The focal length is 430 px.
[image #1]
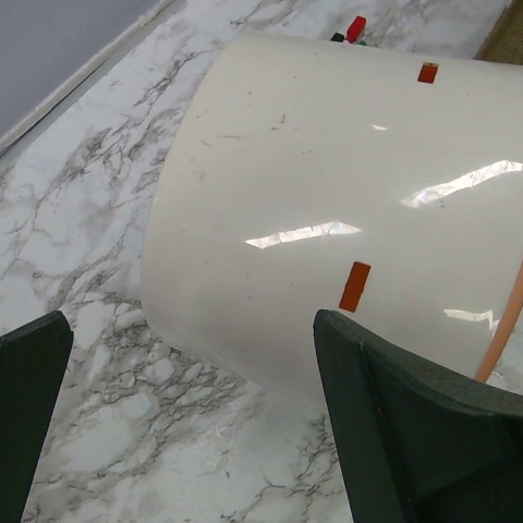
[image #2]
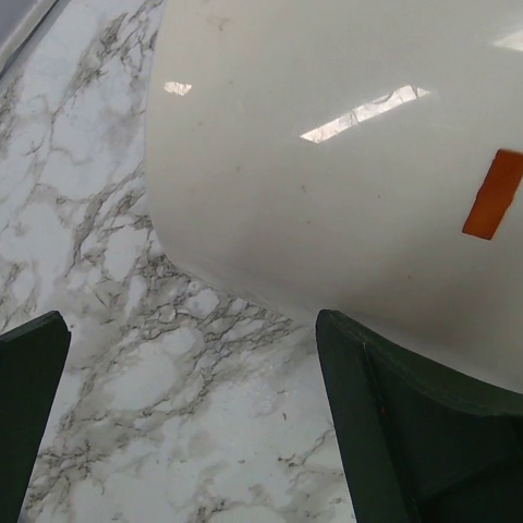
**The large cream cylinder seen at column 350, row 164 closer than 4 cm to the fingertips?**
No

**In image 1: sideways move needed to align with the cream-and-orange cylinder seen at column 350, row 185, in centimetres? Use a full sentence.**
Measured sideways from the fingers, the position of the cream-and-orange cylinder seen at column 350, row 185 is 6.9 cm right.

